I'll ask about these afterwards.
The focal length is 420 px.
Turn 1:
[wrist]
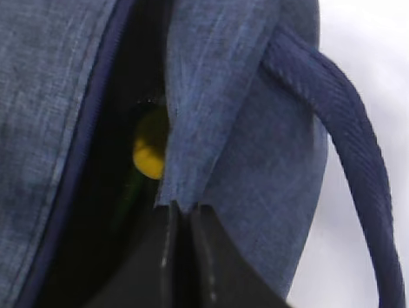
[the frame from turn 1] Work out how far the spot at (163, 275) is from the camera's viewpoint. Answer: It's about 82 mm away.
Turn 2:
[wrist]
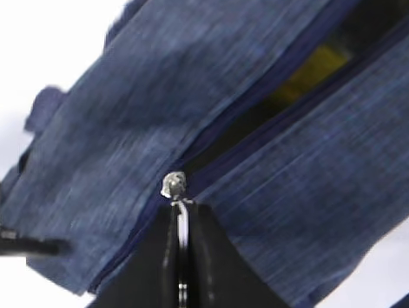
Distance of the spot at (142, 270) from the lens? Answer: I'd say 84 mm.
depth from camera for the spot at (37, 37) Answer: Depth: 335 mm.
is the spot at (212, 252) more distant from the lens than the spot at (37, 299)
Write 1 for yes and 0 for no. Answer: 0
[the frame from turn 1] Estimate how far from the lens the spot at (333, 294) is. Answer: Around 270 mm.
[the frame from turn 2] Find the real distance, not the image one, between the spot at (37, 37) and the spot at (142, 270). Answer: Estimated: 302 mm.
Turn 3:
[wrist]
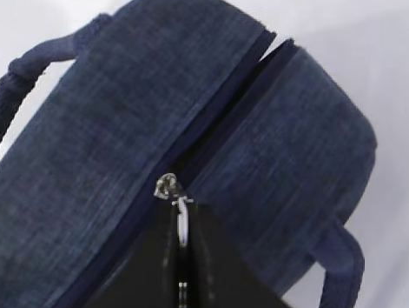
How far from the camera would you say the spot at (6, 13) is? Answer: The camera is 348 mm from the spot at (6, 13).
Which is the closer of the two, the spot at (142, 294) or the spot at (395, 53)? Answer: The spot at (142, 294), it seems.
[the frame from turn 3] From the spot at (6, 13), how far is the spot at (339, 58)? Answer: About 275 mm, straight-line.
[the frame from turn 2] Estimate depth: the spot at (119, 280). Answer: Looks like 81 mm.
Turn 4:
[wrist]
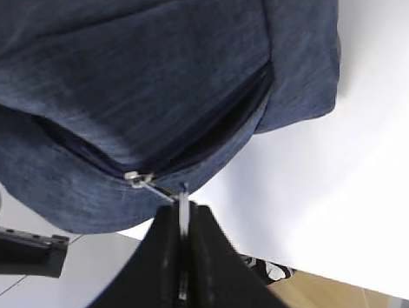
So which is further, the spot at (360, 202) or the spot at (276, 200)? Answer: I'd go with the spot at (276, 200).
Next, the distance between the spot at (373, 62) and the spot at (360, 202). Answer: 104 mm
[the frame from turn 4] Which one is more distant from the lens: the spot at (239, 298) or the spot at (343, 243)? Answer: It's the spot at (343, 243).
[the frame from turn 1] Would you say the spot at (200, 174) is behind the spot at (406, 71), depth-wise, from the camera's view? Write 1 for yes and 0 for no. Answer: 0
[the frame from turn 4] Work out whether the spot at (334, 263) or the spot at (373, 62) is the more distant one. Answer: The more distant is the spot at (334, 263).
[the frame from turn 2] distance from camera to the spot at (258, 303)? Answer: The depth is 73 mm.
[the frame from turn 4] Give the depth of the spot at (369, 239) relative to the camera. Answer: It's about 316 mm away.
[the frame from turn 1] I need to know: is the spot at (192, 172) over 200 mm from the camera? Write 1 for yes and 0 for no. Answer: 0
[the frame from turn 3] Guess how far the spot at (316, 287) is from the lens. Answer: Roughly 328 mm from the viewpoint.
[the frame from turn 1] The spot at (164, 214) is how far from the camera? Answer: It's about 108 mm away.
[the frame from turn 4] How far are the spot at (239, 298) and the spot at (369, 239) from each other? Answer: 269 mm
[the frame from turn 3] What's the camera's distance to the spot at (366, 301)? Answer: It's roughly 329 mm from the lens.
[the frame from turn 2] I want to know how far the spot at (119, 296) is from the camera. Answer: I'd say 75 mm.
